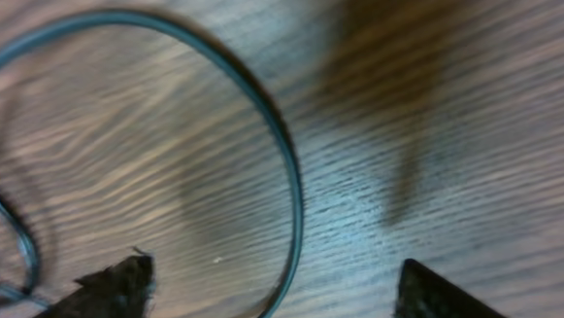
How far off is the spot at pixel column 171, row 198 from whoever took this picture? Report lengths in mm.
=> 117 mm.
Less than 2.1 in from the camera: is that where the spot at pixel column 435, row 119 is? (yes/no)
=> No.
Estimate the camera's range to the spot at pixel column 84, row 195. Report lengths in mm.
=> 122 mm.
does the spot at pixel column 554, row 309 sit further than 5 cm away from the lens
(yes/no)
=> Yes.
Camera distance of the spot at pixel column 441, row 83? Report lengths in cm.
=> 8 cm.
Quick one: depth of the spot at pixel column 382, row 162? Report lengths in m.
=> 0.10 m.
